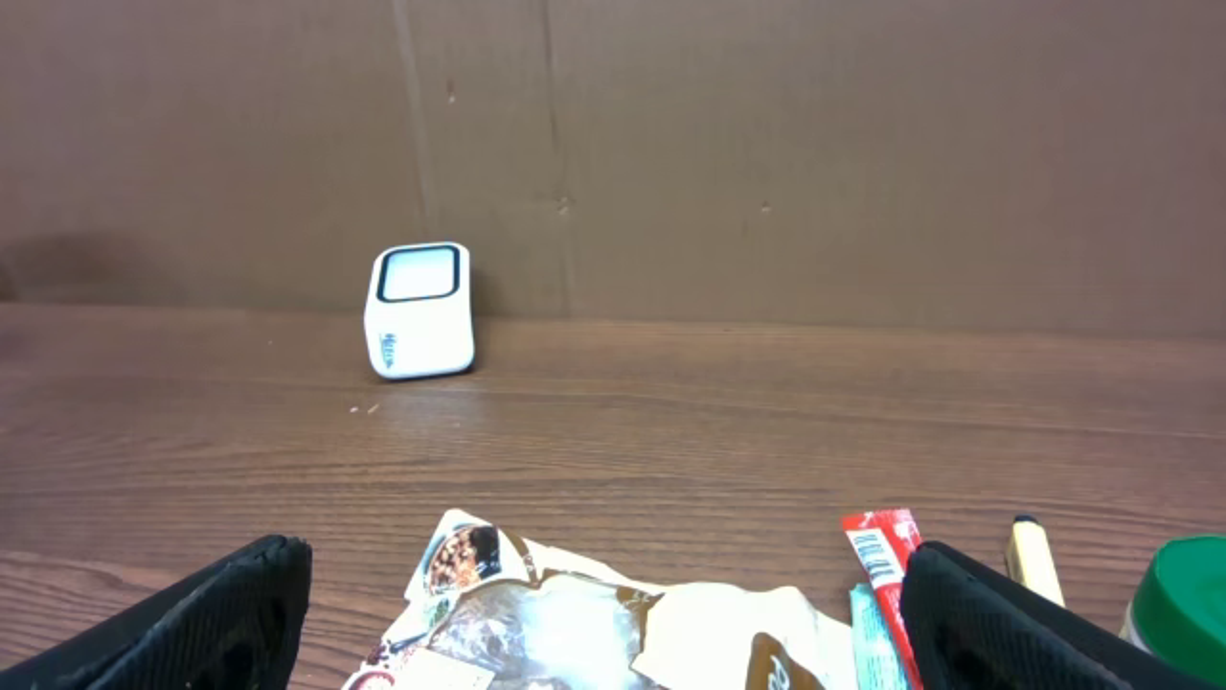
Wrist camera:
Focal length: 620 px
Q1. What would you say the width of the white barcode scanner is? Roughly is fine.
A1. 0.09 m.

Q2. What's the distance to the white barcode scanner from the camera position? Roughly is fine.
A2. 0.53 m.

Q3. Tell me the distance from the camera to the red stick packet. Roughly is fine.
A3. 0.29 m.

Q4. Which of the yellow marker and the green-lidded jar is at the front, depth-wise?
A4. The green-lidded jar.

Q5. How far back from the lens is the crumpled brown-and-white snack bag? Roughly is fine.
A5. 0.26 m.

